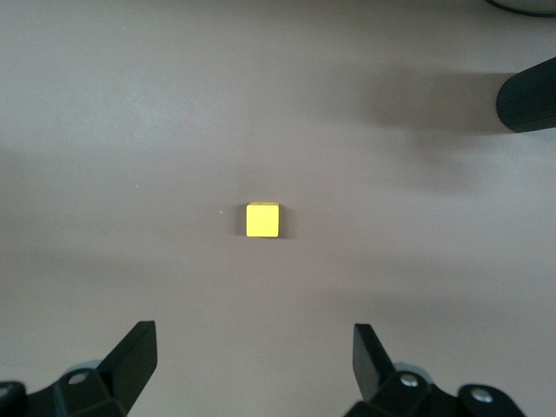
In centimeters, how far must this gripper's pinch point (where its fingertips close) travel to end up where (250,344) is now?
47.5

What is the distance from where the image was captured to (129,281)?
0.590 m

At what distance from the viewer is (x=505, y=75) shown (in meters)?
0.538

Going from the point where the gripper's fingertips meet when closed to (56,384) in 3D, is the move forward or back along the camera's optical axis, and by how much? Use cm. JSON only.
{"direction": "back", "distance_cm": 6.1}

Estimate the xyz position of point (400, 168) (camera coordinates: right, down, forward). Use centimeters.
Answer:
(20.0, -7.0, 55.9)

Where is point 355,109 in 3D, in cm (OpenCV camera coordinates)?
(12.3, -16.3, 54.8)

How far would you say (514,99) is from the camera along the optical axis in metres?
0.488

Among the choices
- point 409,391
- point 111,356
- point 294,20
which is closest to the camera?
point 409,391

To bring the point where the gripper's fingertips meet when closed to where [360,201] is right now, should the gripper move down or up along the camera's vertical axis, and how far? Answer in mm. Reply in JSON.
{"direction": "up", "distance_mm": 74}

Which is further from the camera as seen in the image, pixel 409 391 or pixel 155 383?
pixel 155 383

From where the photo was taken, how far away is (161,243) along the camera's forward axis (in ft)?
1.905

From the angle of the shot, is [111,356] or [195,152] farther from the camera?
[195,152]

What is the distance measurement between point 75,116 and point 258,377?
0.553 meters

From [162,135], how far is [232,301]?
0.306 metres

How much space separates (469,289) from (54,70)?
794 mm

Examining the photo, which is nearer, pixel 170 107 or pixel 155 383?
pixel 170 107

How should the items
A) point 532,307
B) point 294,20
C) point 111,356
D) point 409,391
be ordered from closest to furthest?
point 409,391, point 111,356, point 294,20, point 532,307

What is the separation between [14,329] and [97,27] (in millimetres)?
549

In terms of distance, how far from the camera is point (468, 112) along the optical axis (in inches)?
21.49

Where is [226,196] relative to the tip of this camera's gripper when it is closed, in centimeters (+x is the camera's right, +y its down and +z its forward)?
(-8.0, -8.2, 40.5)

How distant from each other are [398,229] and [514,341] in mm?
296

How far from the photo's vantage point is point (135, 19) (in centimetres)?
53.7

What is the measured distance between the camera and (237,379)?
0.609 metres

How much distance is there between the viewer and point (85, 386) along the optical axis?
4.07 inches

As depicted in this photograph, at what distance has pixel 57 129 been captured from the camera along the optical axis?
1.836 ft

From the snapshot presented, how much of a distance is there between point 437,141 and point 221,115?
35.9 cm

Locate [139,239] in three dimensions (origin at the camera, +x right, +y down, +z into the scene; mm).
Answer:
(-244, 51, 580)
